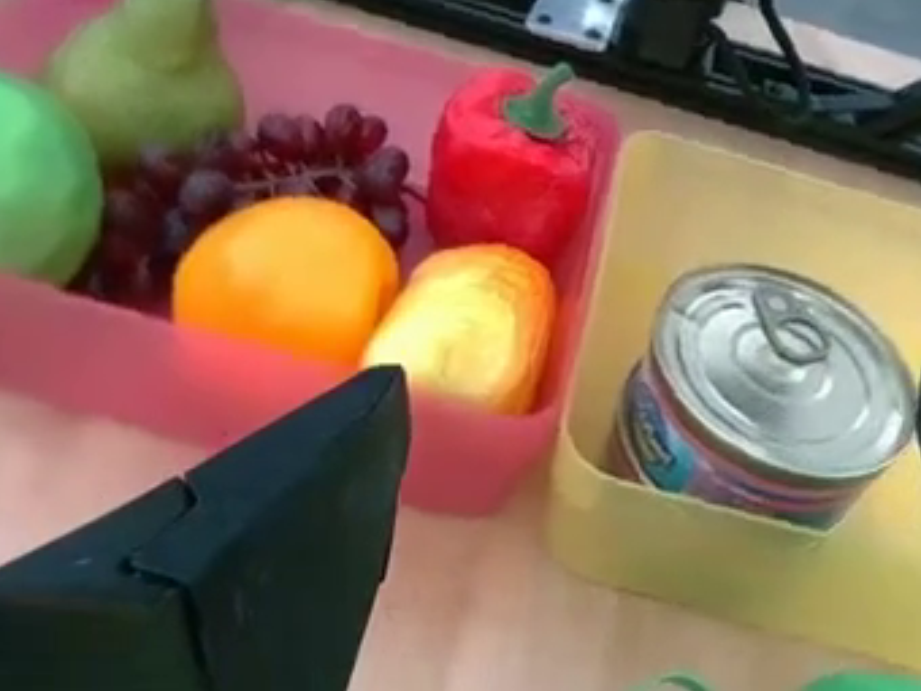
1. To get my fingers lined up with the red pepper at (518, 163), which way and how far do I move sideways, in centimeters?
3.5 centimeters to the left
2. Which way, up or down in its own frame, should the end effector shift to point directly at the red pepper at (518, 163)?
Down
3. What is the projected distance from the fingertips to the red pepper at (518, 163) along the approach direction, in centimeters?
About 23.2 centimeters
